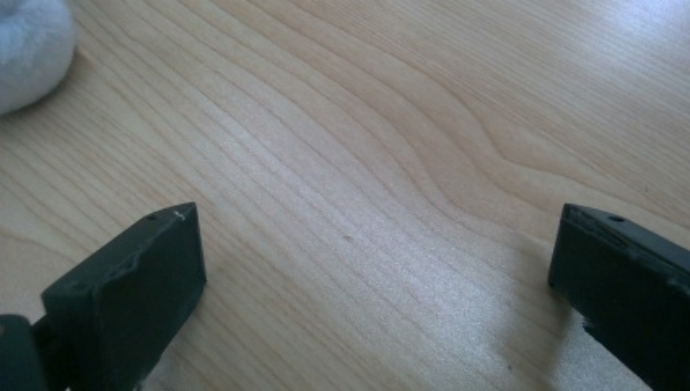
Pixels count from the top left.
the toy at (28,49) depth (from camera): 10.5 cm
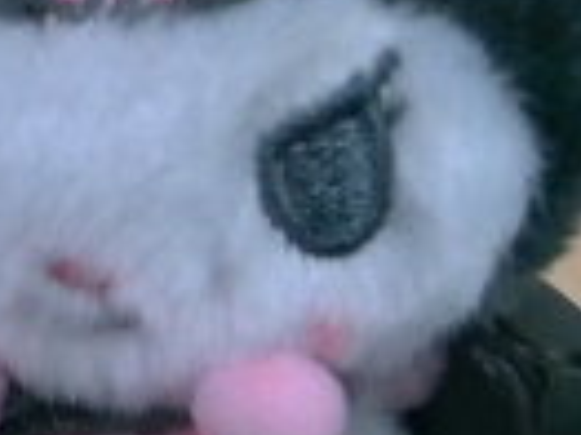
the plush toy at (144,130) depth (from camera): 6.6 cm
